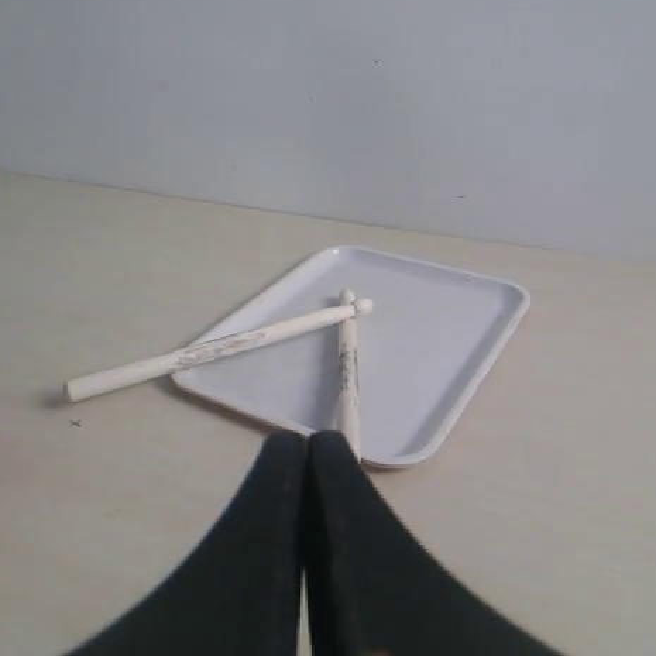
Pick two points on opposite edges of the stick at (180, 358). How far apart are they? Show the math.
Real span ~ 24.0 cm
Opposite edges: (66, 392), (372, 303)
Apparent span = sqrt((372 - 66)**2 + (392 - 303)**2) = 319 px
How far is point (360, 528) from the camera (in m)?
0.085
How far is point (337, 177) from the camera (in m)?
0.703
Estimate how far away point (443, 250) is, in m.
0.655
